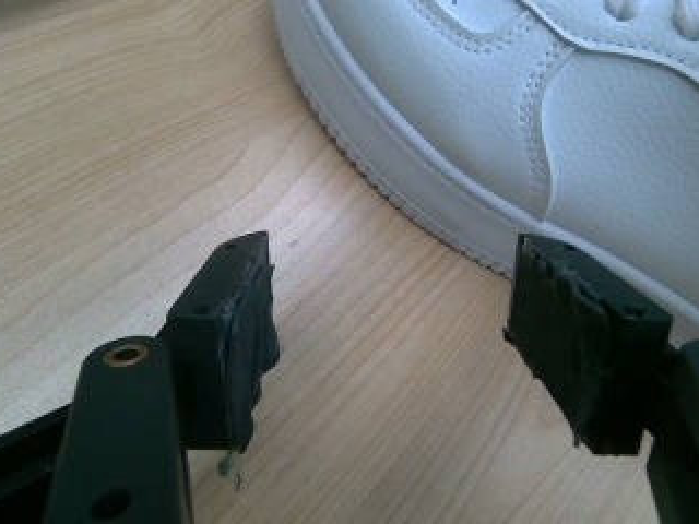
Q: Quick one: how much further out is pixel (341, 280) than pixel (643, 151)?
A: 1.2 inches.
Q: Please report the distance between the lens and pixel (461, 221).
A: 5.9 inches.
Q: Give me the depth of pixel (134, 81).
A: 6.1 inches.
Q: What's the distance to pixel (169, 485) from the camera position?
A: 1.8 inches.
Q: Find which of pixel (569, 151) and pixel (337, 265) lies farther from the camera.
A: Pixel (337, 265).
